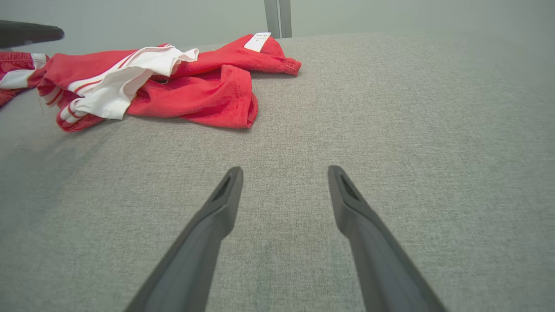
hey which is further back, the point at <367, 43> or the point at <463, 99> point at <367, 43>
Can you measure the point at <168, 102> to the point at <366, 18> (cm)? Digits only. 65.9
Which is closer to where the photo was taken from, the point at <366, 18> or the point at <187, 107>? point at <187, 107>
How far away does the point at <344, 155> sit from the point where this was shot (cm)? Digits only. 18.9
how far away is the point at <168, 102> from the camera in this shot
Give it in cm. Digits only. 22.7
